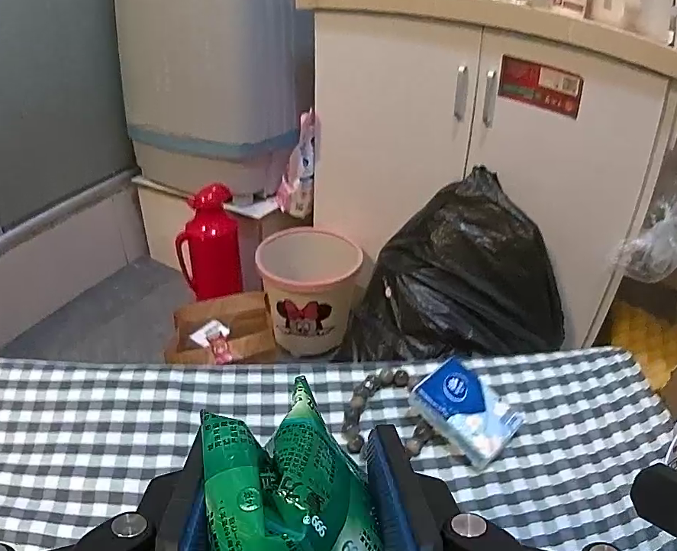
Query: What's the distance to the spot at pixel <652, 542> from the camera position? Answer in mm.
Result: 230 mm
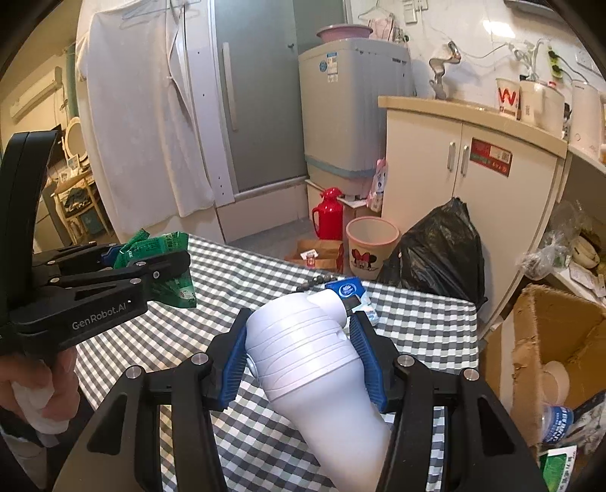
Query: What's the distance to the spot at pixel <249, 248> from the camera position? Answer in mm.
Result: 1358 mm
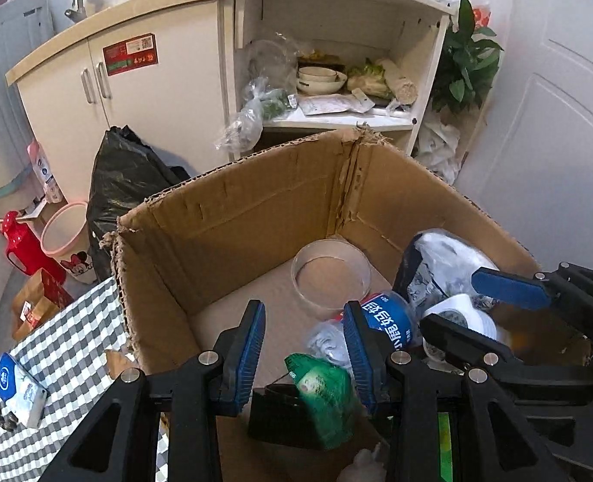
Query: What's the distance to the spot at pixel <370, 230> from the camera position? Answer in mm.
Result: 279 mm
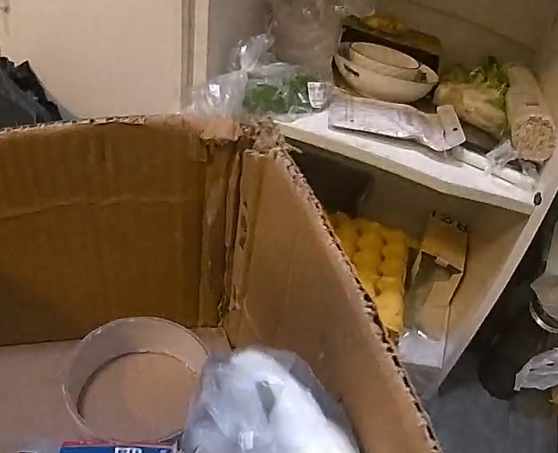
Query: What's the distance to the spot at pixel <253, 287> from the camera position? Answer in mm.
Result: 250 mm
